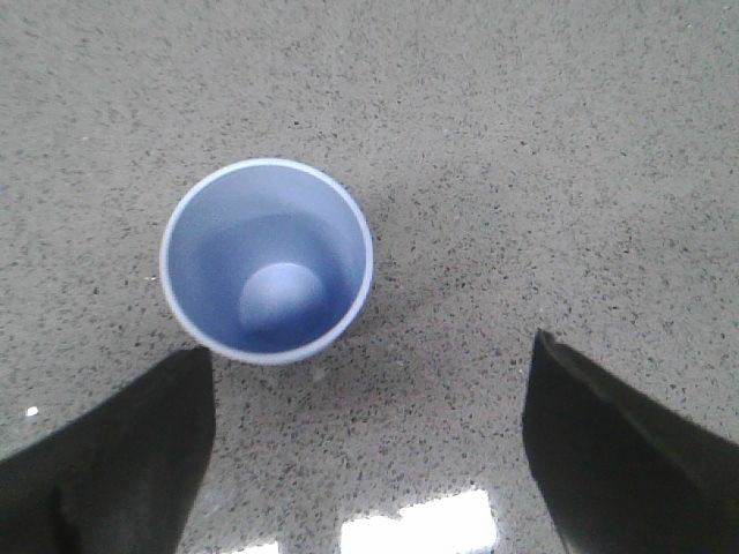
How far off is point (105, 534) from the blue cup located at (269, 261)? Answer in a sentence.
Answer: The estimated distance from point (105, 534) to the blue cup located at (269, 261) is 24.2 centimeters.
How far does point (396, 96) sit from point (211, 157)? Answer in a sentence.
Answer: The distance of point (211, 157) from point (396, 96) is about 11.9 centimeters.
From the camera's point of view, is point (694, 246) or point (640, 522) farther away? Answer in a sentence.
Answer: In this photo, of point (640, 522) and point (694, 246), the more distant one is point (694, 246).
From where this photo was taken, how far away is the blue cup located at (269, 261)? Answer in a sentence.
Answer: The blue cup located at (269, 261) appears at a camera distance of 31.1 centimeters.
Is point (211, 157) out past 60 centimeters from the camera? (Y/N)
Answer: N.
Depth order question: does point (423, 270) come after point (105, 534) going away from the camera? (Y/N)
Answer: Y.
